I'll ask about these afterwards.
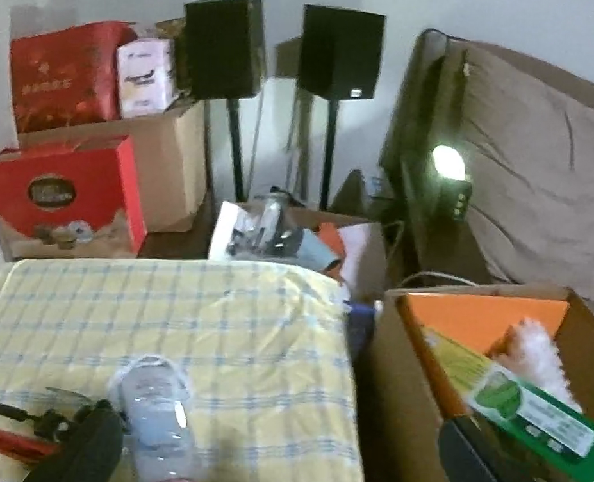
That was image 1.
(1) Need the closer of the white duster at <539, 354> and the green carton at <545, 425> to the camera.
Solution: Of the white duster at <539, 354> and the green carton at <545, 425>, the lower depth value goes to the green carton.
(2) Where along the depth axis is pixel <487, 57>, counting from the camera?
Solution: The camera is separated from pixel <487, 57> by 0.780 metres.
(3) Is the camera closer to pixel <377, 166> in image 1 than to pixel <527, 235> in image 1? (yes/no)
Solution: no
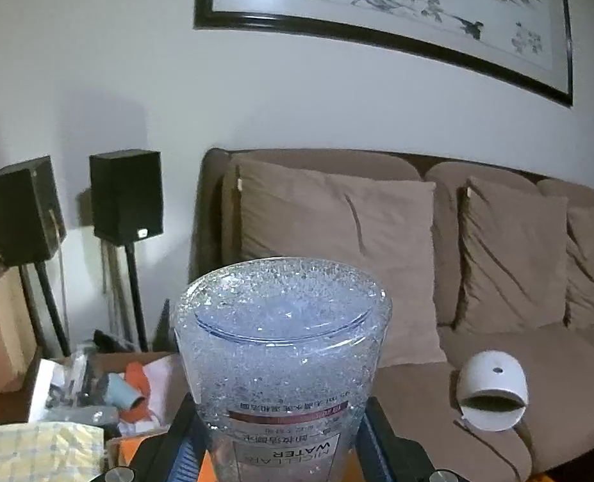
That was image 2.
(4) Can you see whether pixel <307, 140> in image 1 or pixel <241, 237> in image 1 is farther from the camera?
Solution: Of the two, pixel <307, 140> in image 1 and pixel <241, 237> in image 1, the farther is pixel <307, 140> in image 1.
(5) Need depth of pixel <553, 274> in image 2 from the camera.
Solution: Pixel <553, 274> in image 2 lies at roughly 1.187 metres from the camera.
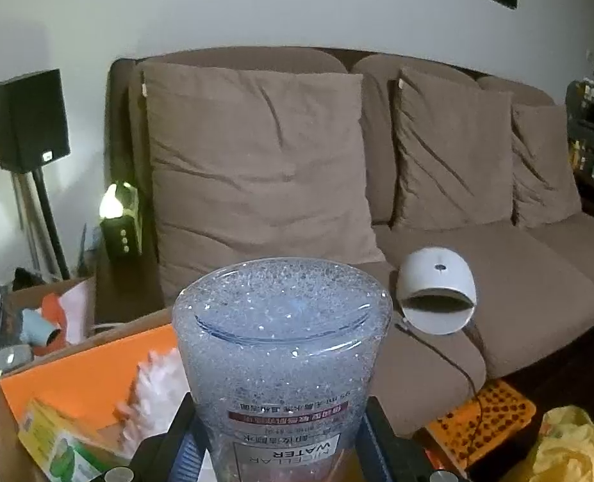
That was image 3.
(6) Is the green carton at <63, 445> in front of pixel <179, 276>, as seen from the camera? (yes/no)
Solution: yes
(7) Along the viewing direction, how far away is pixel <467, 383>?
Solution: The z-distance from the camera to pixel <467, 383> is 0.673 metres.
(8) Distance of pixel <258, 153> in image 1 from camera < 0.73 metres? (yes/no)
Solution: no
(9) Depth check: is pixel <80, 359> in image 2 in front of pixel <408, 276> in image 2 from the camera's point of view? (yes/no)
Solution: yes
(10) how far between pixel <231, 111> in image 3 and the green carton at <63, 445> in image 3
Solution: The distance of pixel <231, 111> in image 3 from the green carton at <63, 445> in image 3 is about 0.763 metres.
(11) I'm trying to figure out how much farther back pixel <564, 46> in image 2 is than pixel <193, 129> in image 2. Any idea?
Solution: With pixel <193, 129> in image 2 set to zero depth, pixel <564, 46> in image 2 sits at 0.337 metres.
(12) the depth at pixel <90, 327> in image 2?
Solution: The camera sees pixel <90, 327> in image 2 at a depth of 1.121 metres.
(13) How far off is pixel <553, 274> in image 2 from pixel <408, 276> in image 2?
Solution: The segment joining pixel <408, 276> in image 2 and pixel <553, 274> in image 2 has a length of 0.645 metres.
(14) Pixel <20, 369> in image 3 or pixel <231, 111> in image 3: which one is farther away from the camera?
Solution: Given pixel <20, 369> in image 3 and pixel <231, 111> in image 3, the farther one from the lens is pixel <231, 111> in image 3.
